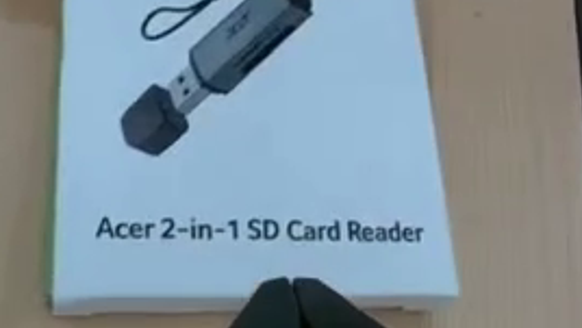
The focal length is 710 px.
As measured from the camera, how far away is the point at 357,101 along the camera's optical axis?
0.157 m

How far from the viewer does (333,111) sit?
154 millimetres

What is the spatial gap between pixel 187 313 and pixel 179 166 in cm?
3.1

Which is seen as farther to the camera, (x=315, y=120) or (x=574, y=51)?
(x=574, y=51)

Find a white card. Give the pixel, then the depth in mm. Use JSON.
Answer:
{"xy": [248, 64], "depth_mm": 153}

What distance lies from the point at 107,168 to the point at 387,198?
0.192 ft

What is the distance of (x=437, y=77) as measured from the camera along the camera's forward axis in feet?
0.611

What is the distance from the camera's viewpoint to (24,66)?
0.154 m

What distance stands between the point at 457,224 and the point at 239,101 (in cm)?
6.2

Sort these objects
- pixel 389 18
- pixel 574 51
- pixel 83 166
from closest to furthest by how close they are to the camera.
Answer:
pixel 83 166, pixel 389 18, pixel 574 51

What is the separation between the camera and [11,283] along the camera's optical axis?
13.6 centimetres

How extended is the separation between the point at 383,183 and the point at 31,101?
7.9 cm

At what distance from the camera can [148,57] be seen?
0.481ft

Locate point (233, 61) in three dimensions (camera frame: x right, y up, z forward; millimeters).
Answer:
(-13, 22, 152)

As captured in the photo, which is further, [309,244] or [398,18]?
[398,18]

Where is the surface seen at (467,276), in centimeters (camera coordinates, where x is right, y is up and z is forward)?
(4.1, -2.6, 16.7)

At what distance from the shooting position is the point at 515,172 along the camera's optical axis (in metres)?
0.183

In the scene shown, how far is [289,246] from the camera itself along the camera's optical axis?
141 millimetres
